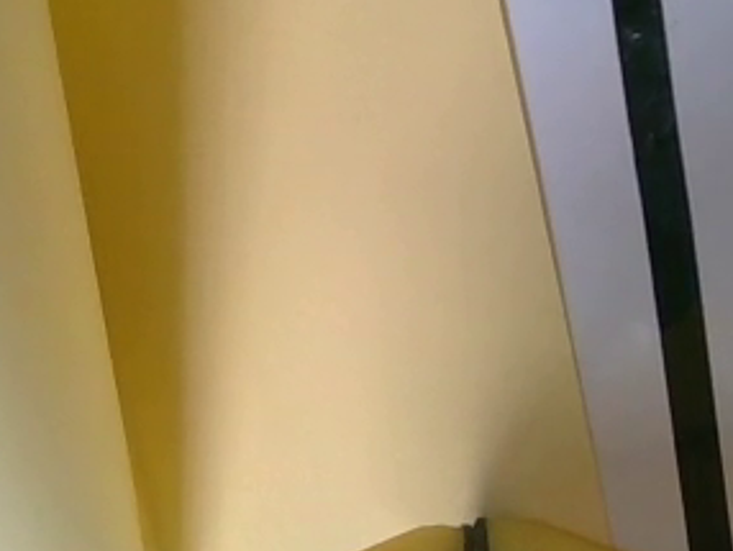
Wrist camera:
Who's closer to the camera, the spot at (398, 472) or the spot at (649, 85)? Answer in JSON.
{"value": "spot at (649, 85)"}
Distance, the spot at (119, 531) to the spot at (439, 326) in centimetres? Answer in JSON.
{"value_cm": 6.7}
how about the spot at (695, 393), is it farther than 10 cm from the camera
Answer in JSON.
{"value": false}
